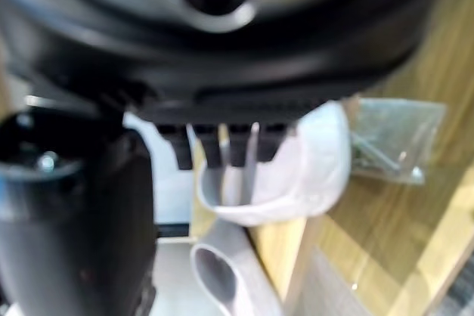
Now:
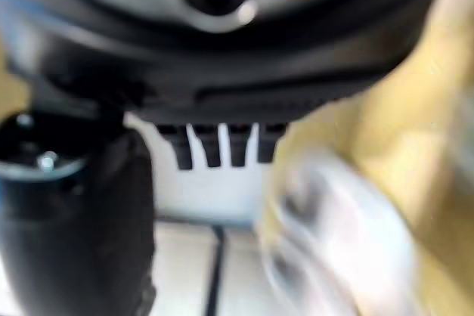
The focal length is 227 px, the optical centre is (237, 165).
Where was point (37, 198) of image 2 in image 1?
on the gripper
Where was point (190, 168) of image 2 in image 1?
on the gripper
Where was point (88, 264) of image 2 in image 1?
on the gripper
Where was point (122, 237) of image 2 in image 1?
on the gripper
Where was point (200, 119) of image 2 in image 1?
on the gripper
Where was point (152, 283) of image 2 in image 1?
on the gripper
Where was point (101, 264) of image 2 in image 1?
on the gripper
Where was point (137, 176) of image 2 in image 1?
on the gripper
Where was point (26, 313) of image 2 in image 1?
on the gripper
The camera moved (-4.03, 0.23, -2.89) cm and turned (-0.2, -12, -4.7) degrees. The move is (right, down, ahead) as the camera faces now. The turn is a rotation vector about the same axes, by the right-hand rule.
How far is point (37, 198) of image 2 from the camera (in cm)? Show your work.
Match in image 1: it moves with the camera, so can't triangulate
Depth by eye ≈ 5.4 cm
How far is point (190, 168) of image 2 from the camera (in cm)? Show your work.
Match in image 1: it moves with the camera, so can't triangulate
Depth by eye ≈ 13.4 cm
